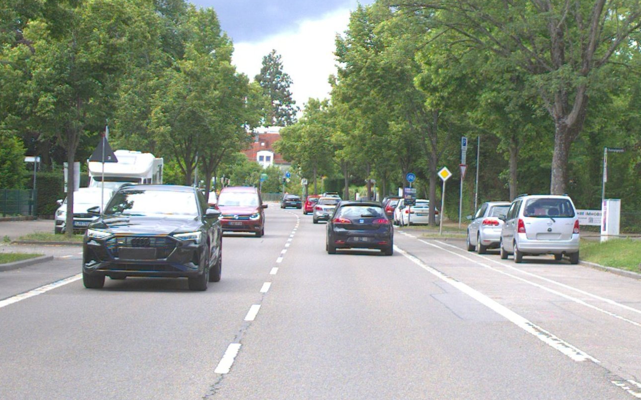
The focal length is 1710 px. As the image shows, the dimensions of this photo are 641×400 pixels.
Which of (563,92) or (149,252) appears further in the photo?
(563,92)

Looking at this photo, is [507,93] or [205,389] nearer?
[205,389]

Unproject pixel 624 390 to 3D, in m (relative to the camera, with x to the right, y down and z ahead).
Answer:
(2.50, 1.56, 13.97)

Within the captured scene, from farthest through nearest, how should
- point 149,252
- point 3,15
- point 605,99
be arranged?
point 605,99 → point 3,15 → point 149,252

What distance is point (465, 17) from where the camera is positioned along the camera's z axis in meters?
53.1

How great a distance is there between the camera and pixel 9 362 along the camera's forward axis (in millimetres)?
15116

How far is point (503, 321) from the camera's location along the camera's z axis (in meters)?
21.5

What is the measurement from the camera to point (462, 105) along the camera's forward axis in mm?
66062

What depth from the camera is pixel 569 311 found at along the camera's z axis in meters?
23.6

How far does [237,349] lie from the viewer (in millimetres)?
16860

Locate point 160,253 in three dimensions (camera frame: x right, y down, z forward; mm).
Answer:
(-2504, 824, 26716)

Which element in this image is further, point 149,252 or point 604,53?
point 604,53

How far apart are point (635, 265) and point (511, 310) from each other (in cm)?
1481

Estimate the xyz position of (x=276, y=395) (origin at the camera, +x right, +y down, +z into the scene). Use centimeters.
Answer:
(-34, 150, 1311)

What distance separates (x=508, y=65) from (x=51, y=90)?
1447cm

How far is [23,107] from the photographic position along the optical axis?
47401 mm

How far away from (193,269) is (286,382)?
12.9m

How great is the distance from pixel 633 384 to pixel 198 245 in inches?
518

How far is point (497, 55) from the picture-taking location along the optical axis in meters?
62.6

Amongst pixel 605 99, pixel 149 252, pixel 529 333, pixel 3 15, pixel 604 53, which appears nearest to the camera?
pixel 529 333

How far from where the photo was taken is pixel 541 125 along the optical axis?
61618 mm

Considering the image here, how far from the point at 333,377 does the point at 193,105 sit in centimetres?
5837

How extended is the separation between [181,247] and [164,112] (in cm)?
4631
